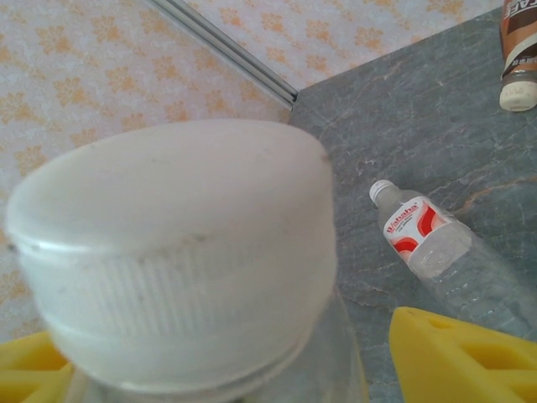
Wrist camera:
Prompt: To separate the cap at (518,94) from the gripper, is it good advice to move the cap at (518,94) toward the camera image's left?
Response: No.

Prompt: Cropping in from just one edge, from which edge, top or bottom, would the small bottle at (478,289) survive longer than the cap at (518,94)?
Response: Top.

